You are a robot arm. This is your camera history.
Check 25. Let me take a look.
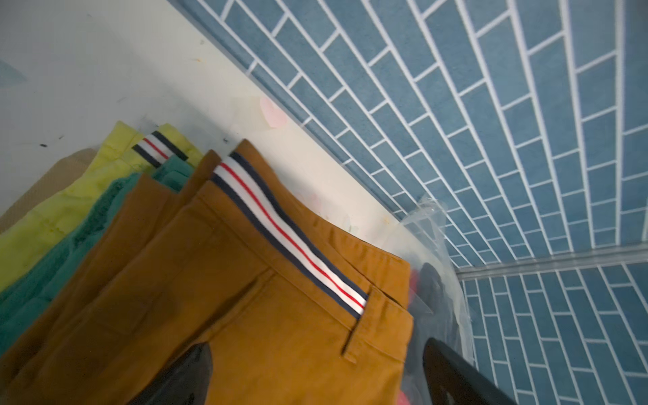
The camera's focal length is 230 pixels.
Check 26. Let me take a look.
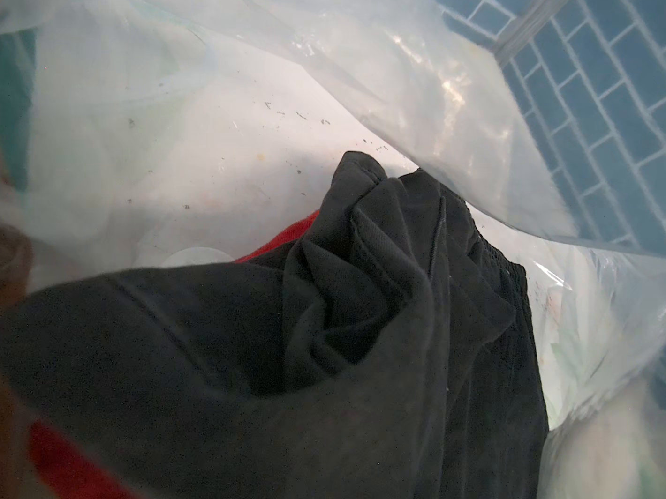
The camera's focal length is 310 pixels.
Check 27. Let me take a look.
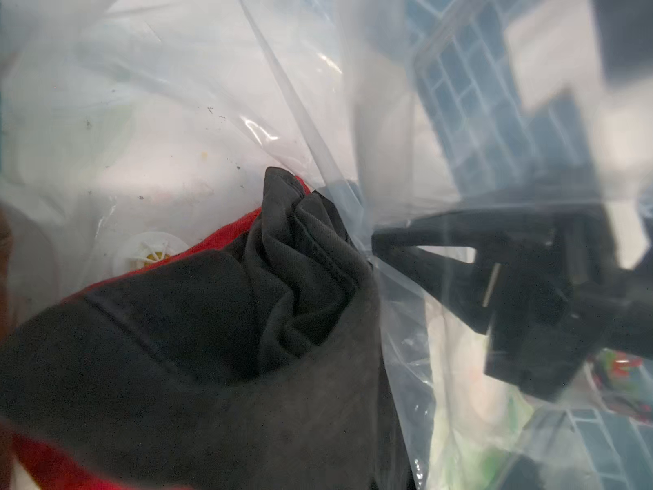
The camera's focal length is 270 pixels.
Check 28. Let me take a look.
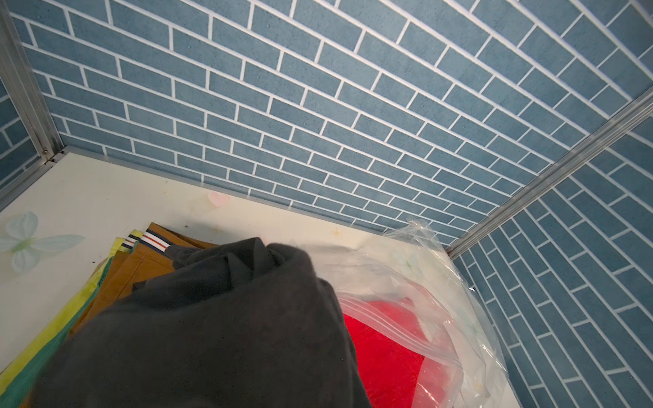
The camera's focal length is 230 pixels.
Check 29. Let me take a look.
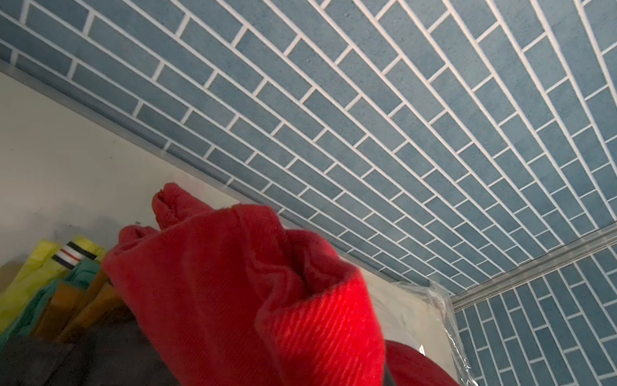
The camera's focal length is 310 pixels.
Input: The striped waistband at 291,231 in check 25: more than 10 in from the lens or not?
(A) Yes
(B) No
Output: (B) No
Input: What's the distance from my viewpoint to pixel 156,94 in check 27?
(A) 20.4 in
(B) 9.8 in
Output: (B) 9.8 in
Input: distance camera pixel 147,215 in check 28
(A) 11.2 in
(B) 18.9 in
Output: (B) 18.9 in
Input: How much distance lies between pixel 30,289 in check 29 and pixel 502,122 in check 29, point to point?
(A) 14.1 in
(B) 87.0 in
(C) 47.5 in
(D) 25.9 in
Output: (D) 25.9 in
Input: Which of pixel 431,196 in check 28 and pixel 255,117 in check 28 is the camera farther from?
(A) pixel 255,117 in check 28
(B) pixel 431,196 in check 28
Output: (B) pixel 431,196 in check 28
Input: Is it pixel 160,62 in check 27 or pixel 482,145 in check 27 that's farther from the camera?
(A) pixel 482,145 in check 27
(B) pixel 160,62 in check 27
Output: (A) pixel 482,145 in check 27
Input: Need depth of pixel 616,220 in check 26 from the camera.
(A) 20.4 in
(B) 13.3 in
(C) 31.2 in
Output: (A) 20.4 in
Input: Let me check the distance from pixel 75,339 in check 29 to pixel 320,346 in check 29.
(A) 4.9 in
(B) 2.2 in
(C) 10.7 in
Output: (C) 10.7 in
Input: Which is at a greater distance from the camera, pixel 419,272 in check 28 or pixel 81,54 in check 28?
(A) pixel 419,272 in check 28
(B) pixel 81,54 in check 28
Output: (A) pixel 419,272 in check 28
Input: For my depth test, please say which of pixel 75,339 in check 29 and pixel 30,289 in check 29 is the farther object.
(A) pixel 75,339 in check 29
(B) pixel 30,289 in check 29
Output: (B) pixel 30,289 in check 29
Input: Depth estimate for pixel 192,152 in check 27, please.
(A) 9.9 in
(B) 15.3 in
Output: (A) 9.9 in
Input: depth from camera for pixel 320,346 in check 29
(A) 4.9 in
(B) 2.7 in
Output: (B) 2.7 in
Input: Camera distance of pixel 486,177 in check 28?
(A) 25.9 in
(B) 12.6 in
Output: (A) 25.9 in
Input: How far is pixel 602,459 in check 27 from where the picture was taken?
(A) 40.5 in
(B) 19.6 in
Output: (B) 19.6 in
